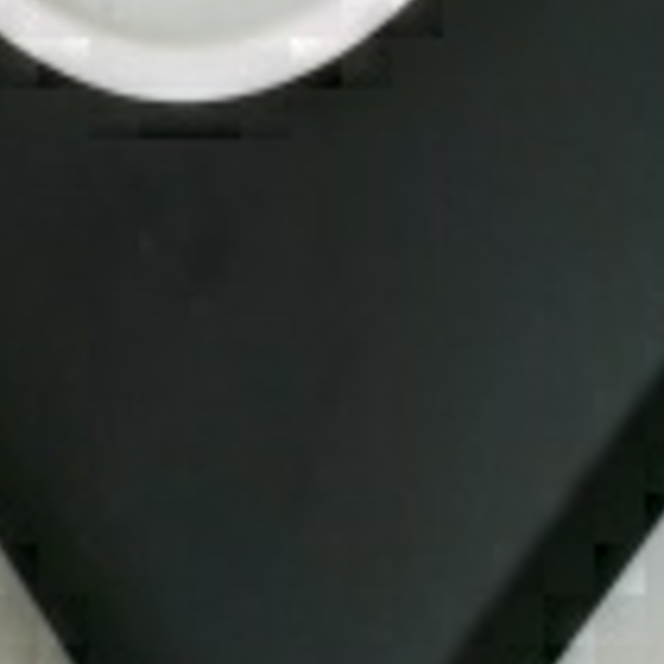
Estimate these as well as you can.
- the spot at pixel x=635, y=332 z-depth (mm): 257
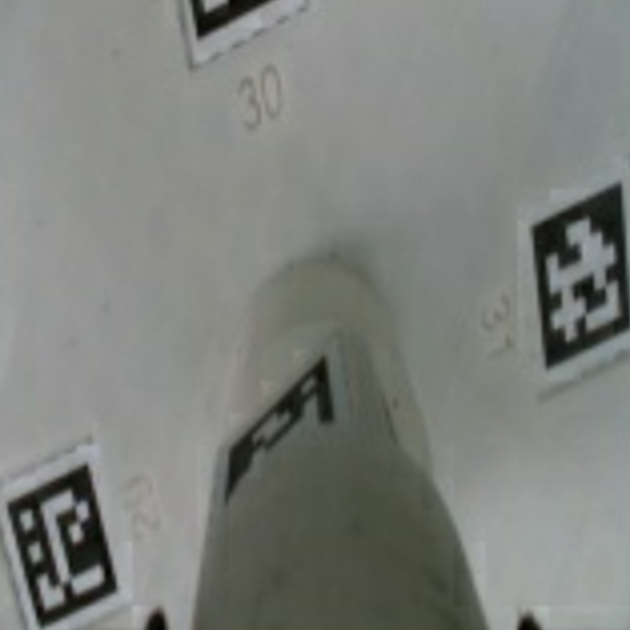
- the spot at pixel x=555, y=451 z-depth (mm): 151
